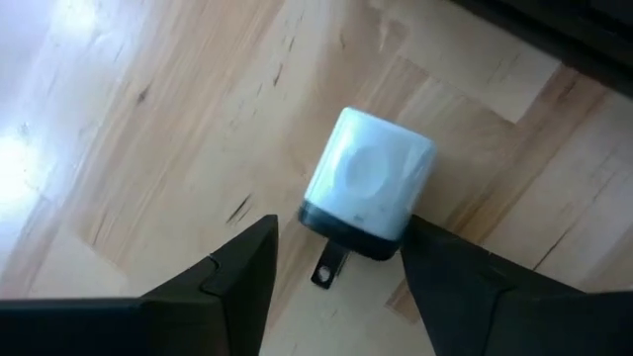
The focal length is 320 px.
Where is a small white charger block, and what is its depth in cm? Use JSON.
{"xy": [374, 166], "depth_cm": 8.4}
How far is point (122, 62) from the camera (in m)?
0.127
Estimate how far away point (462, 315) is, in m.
0.070
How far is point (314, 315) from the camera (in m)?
0.117
